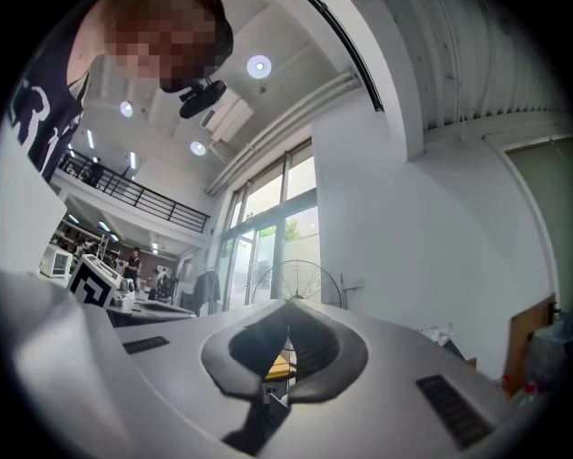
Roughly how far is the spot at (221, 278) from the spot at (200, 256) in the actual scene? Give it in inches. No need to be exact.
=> 65
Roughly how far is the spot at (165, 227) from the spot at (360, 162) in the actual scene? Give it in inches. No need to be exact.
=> 232
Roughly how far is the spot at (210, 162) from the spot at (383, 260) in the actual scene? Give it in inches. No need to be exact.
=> 247
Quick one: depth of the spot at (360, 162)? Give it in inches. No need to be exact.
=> 64
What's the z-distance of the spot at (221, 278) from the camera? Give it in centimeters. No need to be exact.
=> 355
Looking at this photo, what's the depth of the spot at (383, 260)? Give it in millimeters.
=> 1070
